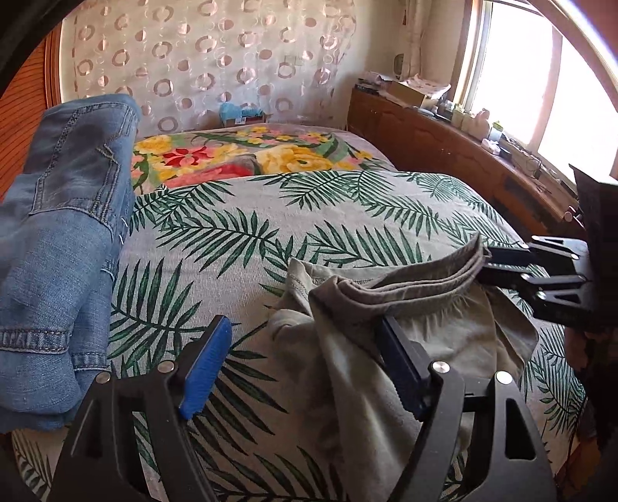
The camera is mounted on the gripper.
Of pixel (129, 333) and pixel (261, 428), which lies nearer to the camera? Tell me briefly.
Looking at pixel (129, 333) and pixel (261, 428), what sits nearer the lens is pixel (261, 428).
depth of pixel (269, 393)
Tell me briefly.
The z-distance from the camera to pixel (269, 393) is 0.115 m.
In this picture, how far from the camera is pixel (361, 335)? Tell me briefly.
Pixel (361, 335) is at a depth of 0.109 m.
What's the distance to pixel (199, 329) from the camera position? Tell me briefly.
From the viewpoint of this photo, pixel (199, 329) is 0.134 m away.
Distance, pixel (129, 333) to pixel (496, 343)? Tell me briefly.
The vector from pixel (129, 333) to pixel (496, 343) has a length of 0.259 m.
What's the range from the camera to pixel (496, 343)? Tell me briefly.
Pixel (496, 343) has a depth from the camera of 0.126 m.
